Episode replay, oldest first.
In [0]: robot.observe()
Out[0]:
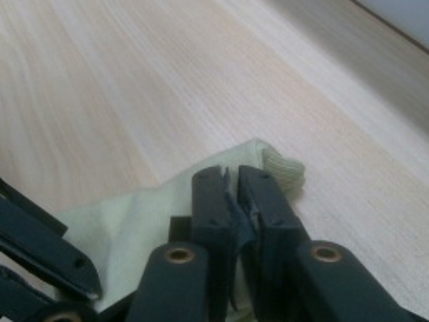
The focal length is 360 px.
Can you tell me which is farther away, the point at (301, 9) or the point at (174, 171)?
The point at (301, 9), I'd say.
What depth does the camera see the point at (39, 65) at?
The camera is 8.0 inches from the point at (39, 65).
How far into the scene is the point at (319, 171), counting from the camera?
5.6 inches.
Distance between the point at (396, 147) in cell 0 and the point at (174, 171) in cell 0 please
About 3.5 inches apart.
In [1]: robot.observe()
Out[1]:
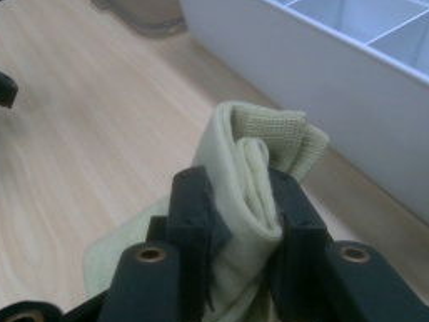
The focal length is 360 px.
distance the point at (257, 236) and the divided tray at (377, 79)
roughly 4.0 inches
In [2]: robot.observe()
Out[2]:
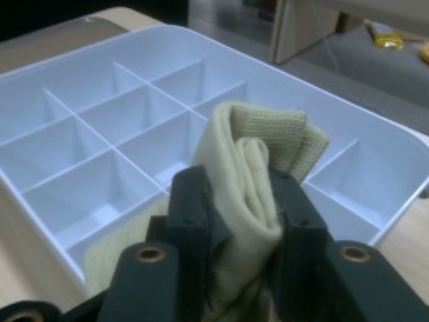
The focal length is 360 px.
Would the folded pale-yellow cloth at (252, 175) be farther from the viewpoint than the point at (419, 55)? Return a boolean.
False
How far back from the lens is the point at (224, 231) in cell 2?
3.3 inches.
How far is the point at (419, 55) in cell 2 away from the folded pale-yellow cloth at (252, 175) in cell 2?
It comes to 103.0 inches.
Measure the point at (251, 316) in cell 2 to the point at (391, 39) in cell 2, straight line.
It comes to 107.5 inches.
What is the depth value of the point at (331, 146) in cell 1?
Somewhere near 8.4 inches.
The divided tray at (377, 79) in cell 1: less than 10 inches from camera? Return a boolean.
True
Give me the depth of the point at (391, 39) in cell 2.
Maybe 95.6 inches.
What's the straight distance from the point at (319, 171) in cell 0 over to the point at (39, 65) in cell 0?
I'd say 6.4 inches.
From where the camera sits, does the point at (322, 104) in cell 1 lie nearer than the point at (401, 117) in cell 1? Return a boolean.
False
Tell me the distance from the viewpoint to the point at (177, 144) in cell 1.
Close to 9.6 inches.
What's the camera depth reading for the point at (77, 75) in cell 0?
The point at (77, 75) in cell 0 sits about 7.6 inches away.
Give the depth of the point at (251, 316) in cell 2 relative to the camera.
Roughly 3.5 inches from the viewpoint.
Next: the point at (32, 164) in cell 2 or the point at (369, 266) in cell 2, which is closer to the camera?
The point at (369, 266) in cell 2, I think.
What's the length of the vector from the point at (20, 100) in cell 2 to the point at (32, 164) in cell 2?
Roughly 2.7 inches.
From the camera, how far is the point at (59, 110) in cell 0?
It's 7.2 inches away.
